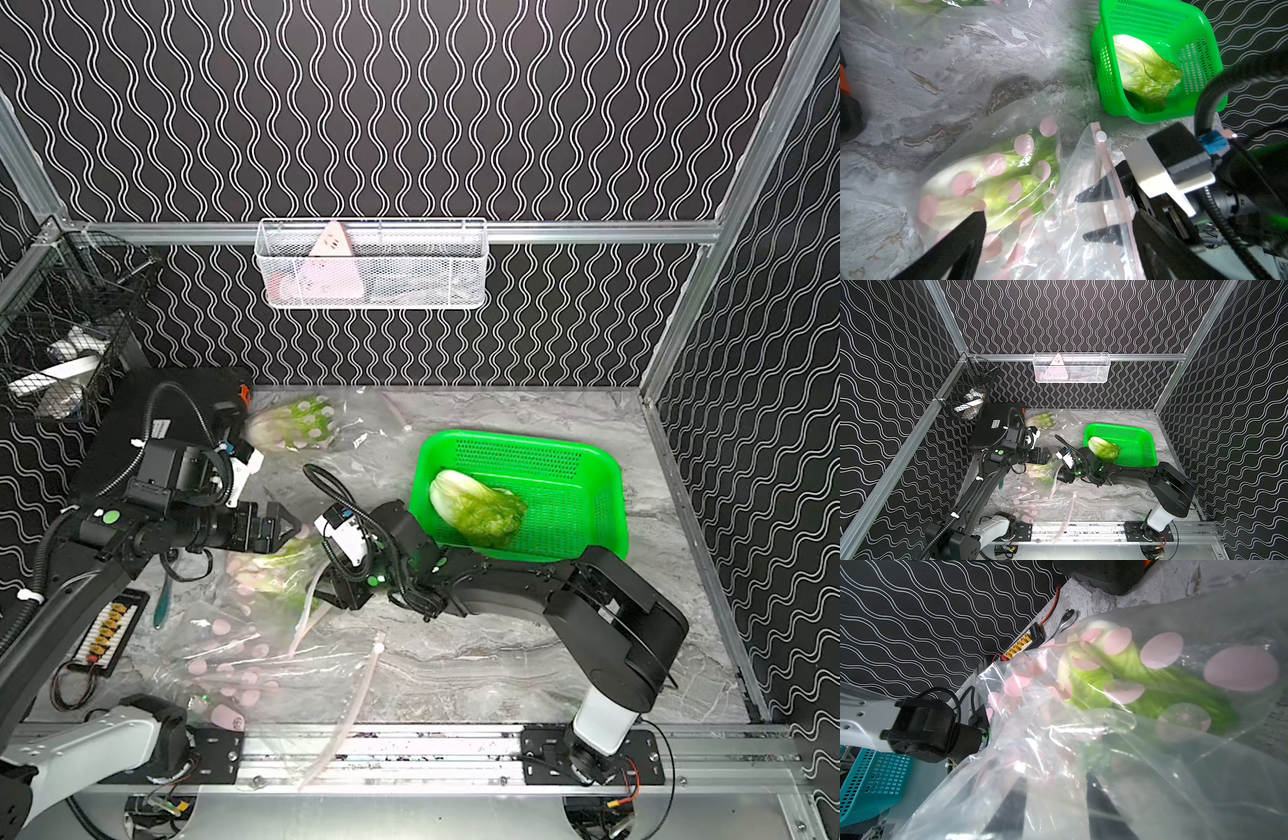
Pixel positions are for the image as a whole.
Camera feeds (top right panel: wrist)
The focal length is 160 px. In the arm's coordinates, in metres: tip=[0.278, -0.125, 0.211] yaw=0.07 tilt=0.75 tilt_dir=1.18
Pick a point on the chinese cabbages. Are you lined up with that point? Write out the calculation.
Chinese cabbages: at (990, 187)
Spot straight below the gripper: (1024, 189)
Error right in the image ≈ -0.044 m
Error up in the image ≈ 0.004 m
Image right, in the arm's axes = (cos(yaw), sin(yaw)) = (cos(0.07), sin(0.07)) = (0.998, 0.070)
Image up, in the arm's axes = (-sin(yaw), cos(yaw)) = (-0.070, 0.998)
Move = error right · image right + error up · image up = -0.044 · (0.998, 0.070) + 0.004 · (-0.070, 0.998) = (-0.044, 0.001) m
Target = tip + move = (0.278, -0.125) + (-0.044, 0.001) = (0.234, -0.124) m
Length of the move = √((-0.044)² + 0.001²) = 0.044 m
Lined up (within 0.02 m)? 0.044 ≥ 0.02, so no
